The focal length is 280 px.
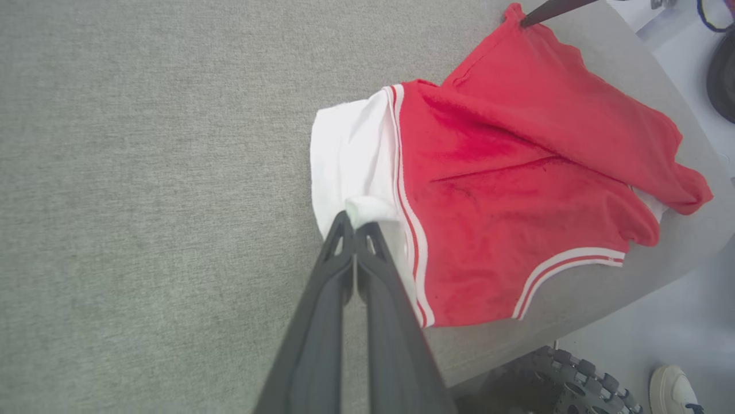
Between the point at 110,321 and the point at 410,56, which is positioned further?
the point at 410,56

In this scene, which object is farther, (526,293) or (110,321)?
(526,293)

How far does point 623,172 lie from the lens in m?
0.272

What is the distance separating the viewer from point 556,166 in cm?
26.2

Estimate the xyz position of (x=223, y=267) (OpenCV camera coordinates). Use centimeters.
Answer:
(-8.4, 4.1, 16.3)

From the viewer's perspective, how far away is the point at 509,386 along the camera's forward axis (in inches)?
18.85

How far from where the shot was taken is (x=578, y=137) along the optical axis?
272 mm

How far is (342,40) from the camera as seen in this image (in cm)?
24.2

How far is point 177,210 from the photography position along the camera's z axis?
0.535 ft

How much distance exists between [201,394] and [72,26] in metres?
0.256

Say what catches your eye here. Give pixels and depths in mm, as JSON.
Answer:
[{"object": "white sleeve", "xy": [355, 173], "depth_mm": 177}, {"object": "white shoe", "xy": [675, 384], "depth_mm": 625}]

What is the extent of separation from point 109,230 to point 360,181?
0.143 meters

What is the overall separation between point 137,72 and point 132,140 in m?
0.052

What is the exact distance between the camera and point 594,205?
0.251 metres

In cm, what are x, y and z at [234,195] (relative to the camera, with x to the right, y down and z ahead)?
(-8.3, 0.0, 17.5)

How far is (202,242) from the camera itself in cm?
16.3

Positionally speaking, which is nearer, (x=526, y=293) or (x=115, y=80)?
(x=115, y=80)

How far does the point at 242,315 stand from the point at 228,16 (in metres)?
0.222
